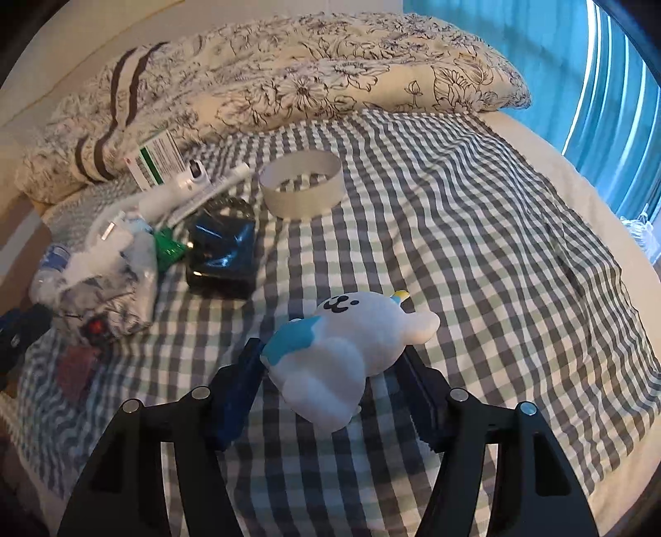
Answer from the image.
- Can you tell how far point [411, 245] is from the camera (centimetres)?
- 19.7 centimetres
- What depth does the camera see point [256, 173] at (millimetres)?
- 291 millimetres
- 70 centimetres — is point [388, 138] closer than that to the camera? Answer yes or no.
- yes
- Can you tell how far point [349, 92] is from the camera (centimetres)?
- 36.2 centimetres
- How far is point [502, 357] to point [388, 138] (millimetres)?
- 302 millimetres
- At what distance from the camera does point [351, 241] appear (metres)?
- 0.204 metres
